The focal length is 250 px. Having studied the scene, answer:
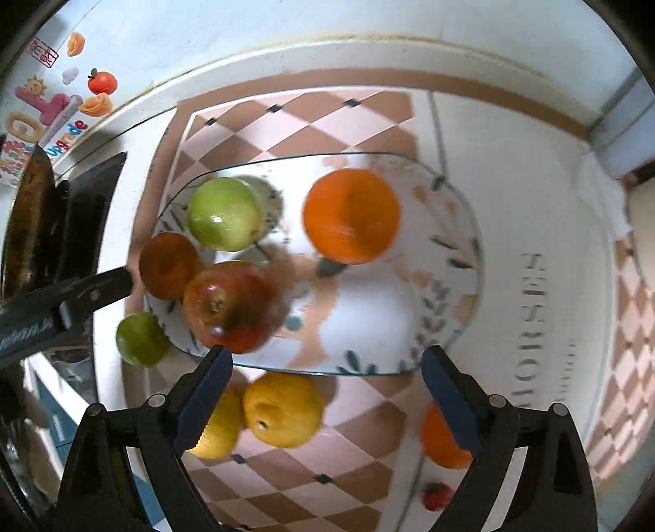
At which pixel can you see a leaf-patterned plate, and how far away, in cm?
(459, 254), 15.9 cm

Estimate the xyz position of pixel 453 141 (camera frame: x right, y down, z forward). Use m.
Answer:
(0.119, -0.127, 0.187)

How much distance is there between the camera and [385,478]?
0.16 meters

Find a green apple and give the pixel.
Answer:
(223, 213)

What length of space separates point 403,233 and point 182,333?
19.5cm

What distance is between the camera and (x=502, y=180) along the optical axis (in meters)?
0.18

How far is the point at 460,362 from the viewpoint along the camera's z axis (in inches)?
6.60

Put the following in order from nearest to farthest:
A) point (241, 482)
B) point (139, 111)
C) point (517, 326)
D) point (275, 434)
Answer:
point (275, 434)
point (517, 326)
point (241, 482)
point (139, 111)

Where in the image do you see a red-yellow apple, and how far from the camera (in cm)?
(229, 307), 13.5 cm

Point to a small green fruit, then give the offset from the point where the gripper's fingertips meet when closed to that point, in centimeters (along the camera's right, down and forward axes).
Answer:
(141, 338), offset (-15.9, 1.6, 4.2)

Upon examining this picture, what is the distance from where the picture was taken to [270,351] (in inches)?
6.80

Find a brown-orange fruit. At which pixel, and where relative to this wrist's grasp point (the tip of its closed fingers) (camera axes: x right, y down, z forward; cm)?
(168, 266), offset (-11.5, -4.5, 2.9)

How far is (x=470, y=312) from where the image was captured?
0.14 meters

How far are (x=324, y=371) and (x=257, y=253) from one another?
0.10 m

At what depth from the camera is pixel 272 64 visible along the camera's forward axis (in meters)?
0.21

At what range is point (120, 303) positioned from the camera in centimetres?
22.8

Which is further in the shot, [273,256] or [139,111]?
[139,111]

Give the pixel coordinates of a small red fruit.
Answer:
[436,495]

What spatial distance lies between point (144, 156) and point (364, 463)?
436 mm

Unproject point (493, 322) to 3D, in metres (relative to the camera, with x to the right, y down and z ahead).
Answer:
(0.134, 0.036, 0.166)

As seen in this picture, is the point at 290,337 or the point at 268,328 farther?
the point at 290,337

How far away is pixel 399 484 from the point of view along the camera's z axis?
0.16 metres

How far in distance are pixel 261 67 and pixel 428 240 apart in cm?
26.8
